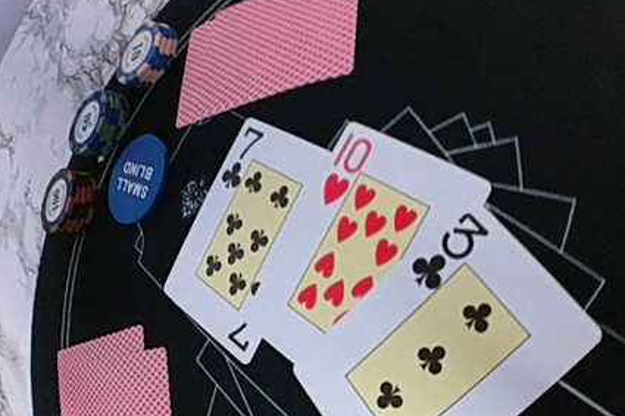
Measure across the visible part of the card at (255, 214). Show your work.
Real span ≈ 8.9 cm
Endpoints: (204, 330), (291, 135)
Span in pixels = sqrt((291 - 204)^2 + (330 - 135)^2) = 214 px
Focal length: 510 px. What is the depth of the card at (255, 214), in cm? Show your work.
Depth = focal length * real span / span in pixels = 510 * 8.9 / 214 = 21.2 cm
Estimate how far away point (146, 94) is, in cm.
26.2
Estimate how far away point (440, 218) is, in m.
0.165
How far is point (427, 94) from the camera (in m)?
0.176
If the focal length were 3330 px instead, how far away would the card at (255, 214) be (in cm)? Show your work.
Depth = focal length * real span / span in pixels = 3330 * 8.9 / 214 = 138.5 cm
